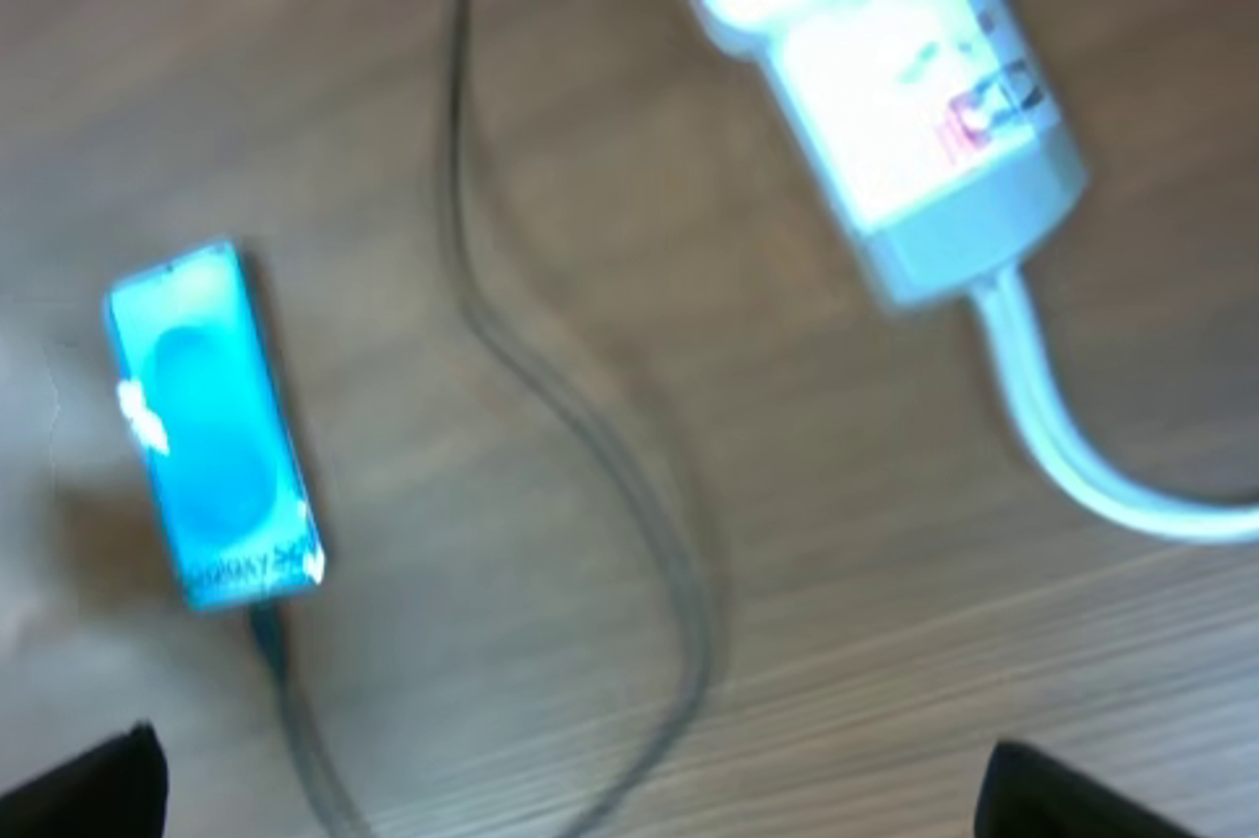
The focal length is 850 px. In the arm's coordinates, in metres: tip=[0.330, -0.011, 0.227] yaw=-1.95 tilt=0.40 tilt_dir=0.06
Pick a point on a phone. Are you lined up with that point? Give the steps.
Phone: at (194, 390)
Spot straight below the gripper: (681, 516)
Offset right in the image ≈ -0.204 m
Offset up in the image ≈ 0.048 m
Image right, in the arm's axes = (cos(yaw), sin(yaw)) = (cos(-1.95), sin(-1.95)) = (-0.370, -0.929)
Image up, in the arm's axes = (-sin(yaw), cos(yaw)) = (0.929, -0.370)
Move = offset right × image right + offset up × image up = -0.204 × (-0.370, -0.929) + 0.048 × (0.929, -0.370) = (0.120, 0.172) m
New position = tip + move = (0.330, -0.011) + (0.120, 0.172) = (0.450, 0.161) m
Distance to move = √(0.120² + 0.172²) = 0.210 m
Lined up (within 0.02 m)? 0.210 ≥ 0.02, so no
